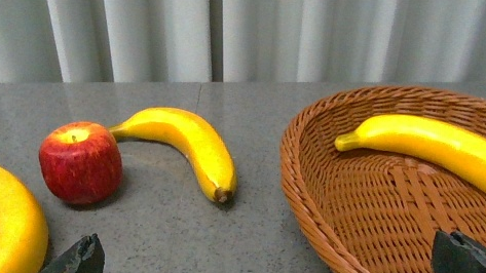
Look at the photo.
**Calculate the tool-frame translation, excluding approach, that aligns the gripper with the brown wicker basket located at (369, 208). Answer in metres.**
right: 0.114; down: 0.142

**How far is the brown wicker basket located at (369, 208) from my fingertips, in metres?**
0.267

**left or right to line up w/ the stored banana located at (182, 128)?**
left

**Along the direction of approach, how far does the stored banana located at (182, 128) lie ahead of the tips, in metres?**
0.303

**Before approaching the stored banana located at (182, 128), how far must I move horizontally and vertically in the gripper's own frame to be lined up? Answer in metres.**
left: 0.051; down: 0.122

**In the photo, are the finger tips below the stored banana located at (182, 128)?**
yes

